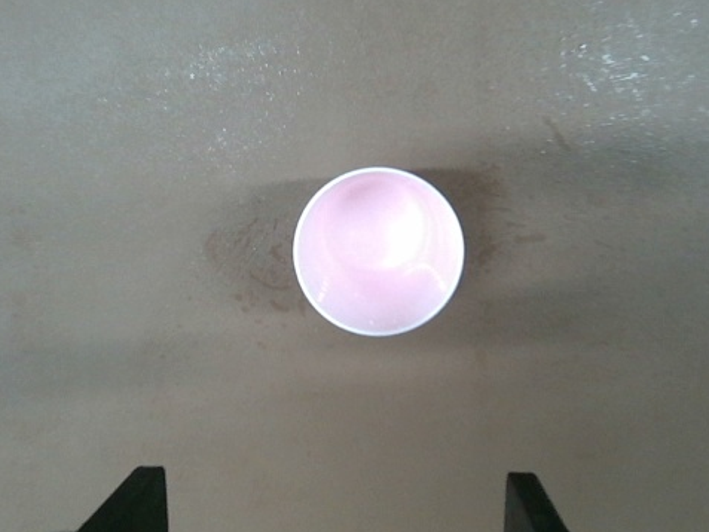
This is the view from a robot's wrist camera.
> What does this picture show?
A pale pink cup with a white rim sits on a smudged grey-brown surface, with two dark gripper tips at the bottom edge.
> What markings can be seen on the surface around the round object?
The surface has brownish smudges and faint shadowy streaks.
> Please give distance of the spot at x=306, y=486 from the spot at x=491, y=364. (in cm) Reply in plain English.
roughly 14.9 cm
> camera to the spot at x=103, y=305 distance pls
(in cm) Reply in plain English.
The spot at x=103, y=305 sits about 35.4 cm away.
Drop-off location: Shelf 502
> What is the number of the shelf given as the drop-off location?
Shelf 502
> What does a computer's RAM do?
It temporarily holds the data and programs the computer is currently using.
